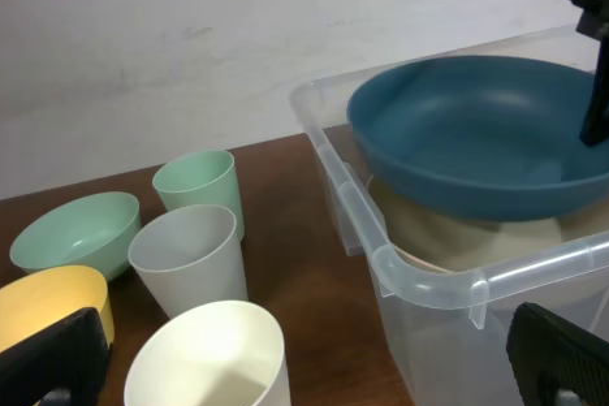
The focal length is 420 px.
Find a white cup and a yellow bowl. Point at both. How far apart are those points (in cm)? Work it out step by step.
White cup: pixel (185, 249), depth ~ 33.2 cm
Yellow bowl: pixel (64, 289), depth ~ 34.1 cm
Gap in the image plane ~ 10.7 cm
Depth gap = 34.1 - 33.2 = 0.9 cm
Distance = sqrt(gap in the image plane**2 + depth gap**2) = sqrt(10.7**2 + 0.9**2) = 10.7 cm
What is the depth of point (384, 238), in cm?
18.2
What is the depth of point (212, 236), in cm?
33.3
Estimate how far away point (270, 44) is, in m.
0.574
